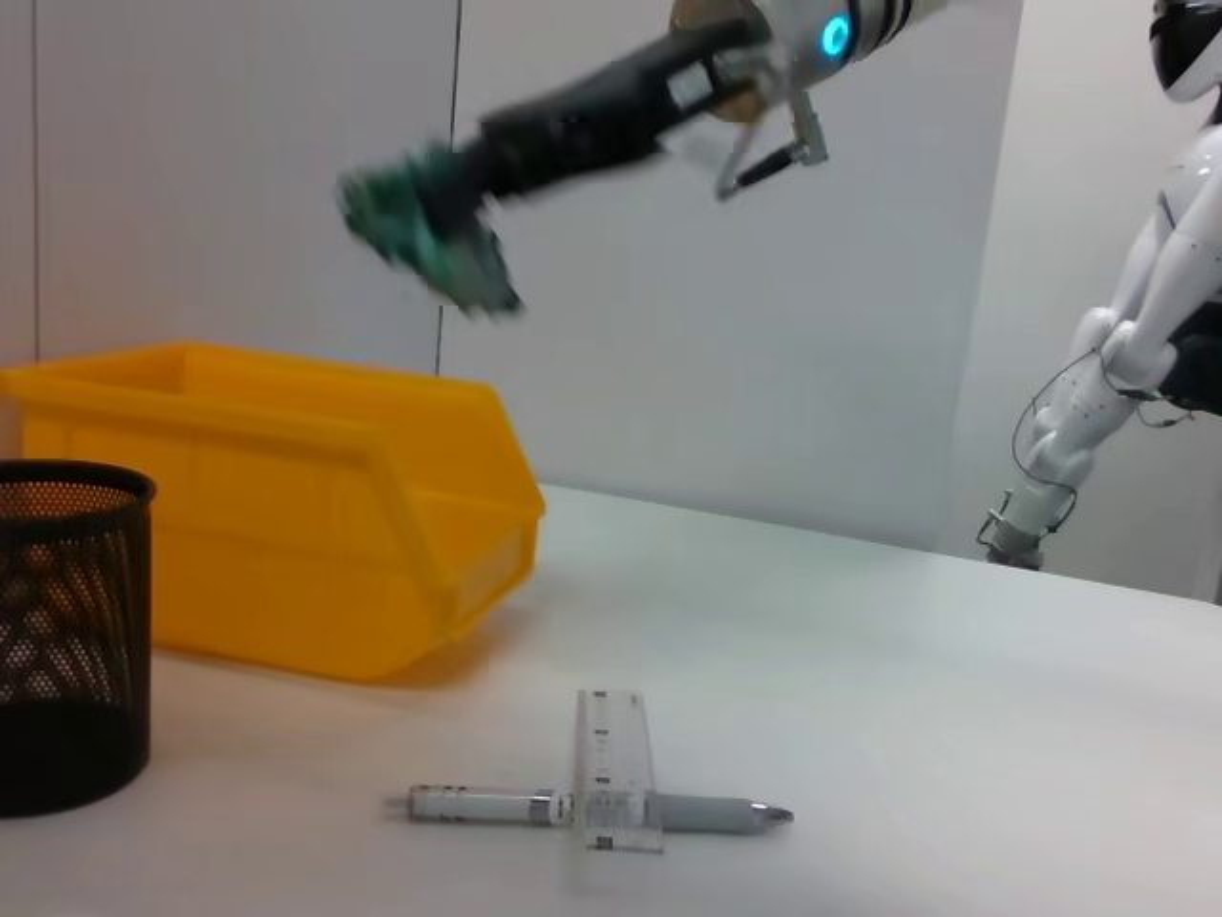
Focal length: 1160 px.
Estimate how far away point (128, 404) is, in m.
0.506
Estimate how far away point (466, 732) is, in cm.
48.6
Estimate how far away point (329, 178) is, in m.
0.767
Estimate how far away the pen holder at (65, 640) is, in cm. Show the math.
Physical size ≈ 12.8 cm
Edges: (78, 461), (78, 807)
Size in the image = 807 - 461 = 346 px
Depth = focal length * physical size / size in the image = 1160 * 12.8 / 346 = 42.9 cm
